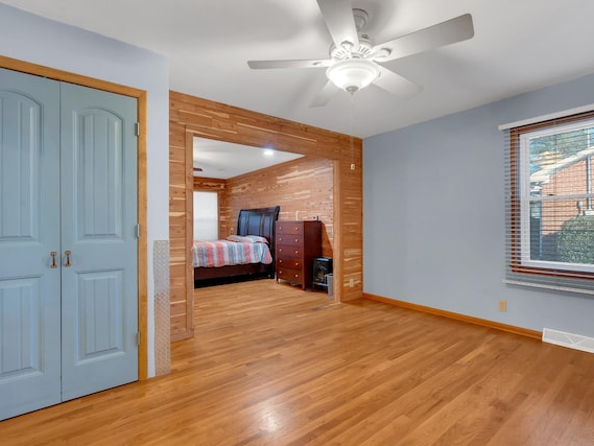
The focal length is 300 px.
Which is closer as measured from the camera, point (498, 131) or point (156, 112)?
point (156, 112)

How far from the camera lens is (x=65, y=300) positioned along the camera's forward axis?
191 centimetres

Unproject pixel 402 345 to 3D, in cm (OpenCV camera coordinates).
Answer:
(99, 114, 285)

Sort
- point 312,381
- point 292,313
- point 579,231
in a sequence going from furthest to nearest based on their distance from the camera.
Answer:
1. point 292,313
2. point 579,231
3. point 312,381

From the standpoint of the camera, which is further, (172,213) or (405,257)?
(405,257)

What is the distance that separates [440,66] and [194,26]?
1.94 metres

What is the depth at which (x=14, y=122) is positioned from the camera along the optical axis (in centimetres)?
177

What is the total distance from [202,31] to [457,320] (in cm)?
384

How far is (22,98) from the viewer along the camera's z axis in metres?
1.80

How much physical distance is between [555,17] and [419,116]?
182 centimetres

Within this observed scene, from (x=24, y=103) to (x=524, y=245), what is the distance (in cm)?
432

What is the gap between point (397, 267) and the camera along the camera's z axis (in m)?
4.26

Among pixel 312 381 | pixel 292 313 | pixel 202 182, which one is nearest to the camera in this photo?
pixel 312 381

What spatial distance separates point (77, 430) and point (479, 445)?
7.03 feet

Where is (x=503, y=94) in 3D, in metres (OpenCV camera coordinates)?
(2.10, -1.31, 3.12)

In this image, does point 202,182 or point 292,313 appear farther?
point 202,182

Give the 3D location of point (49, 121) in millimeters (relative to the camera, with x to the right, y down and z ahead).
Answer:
(-1554, -636, 1869)

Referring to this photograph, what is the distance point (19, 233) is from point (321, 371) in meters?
2.21

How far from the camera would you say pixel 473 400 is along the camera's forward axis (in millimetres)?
1962

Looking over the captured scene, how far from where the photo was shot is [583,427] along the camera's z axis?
5.63ft

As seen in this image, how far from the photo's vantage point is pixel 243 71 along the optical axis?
260 centimetres

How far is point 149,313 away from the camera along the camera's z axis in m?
2.23

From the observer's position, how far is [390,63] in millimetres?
2504
